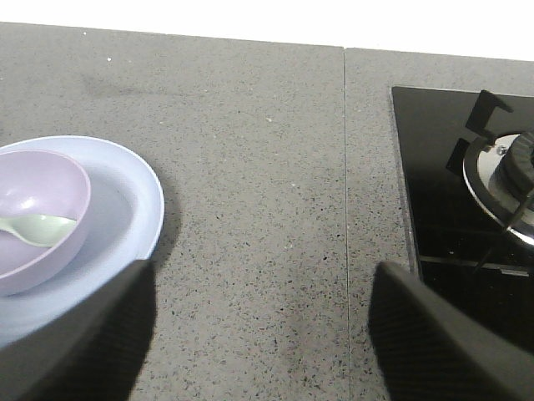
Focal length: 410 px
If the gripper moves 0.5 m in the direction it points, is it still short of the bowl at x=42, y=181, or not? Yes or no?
No
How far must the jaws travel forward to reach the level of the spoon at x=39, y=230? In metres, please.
0.215 m
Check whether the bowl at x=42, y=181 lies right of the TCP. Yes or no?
No
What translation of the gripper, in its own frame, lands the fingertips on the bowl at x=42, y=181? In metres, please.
0.209 m left, 0.062 m down, 0.264 m forward
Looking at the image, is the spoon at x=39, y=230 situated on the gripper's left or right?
Left
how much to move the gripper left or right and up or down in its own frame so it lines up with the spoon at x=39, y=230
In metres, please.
0.192 m left, 0.088 m down
